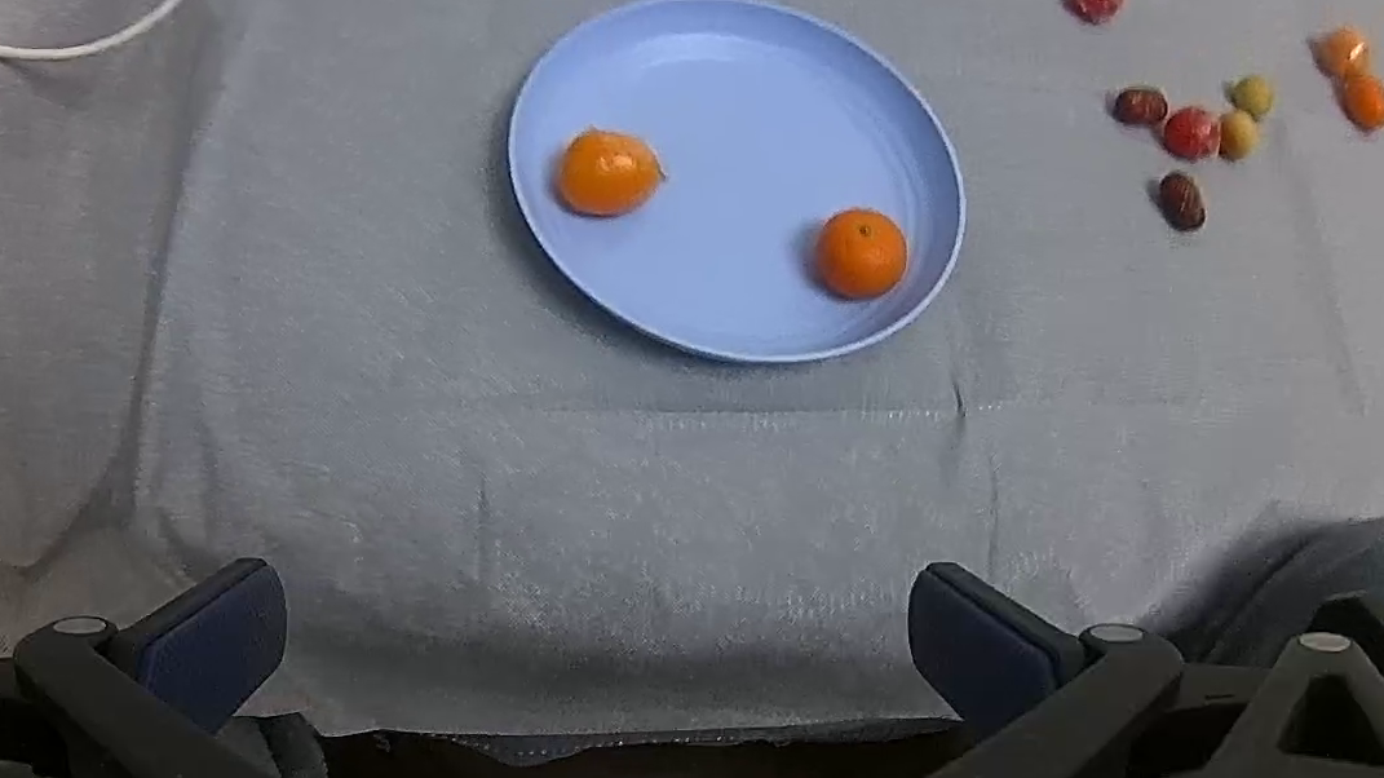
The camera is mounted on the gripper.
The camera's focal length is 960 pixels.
<question>Would a sticker reading 'bigger of the pair' be misplaced if it went on the blue plate at (772, 119) rather than the orange at (858, 260)?</question>
<answer>No.</answer>
<question>Which is more likely to get stuck when fed through a small hole, the orange at (858, 260) or the blue plate at (772, 119)?</question>
<answer>The blue plate.</answer>
